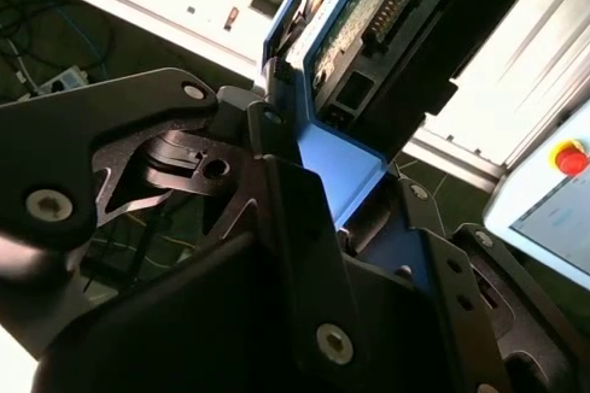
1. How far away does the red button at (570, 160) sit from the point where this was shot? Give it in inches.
The camera is 19 inches from the red button at (570, 160).
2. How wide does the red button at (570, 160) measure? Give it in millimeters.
It's about 28 millimeters across.
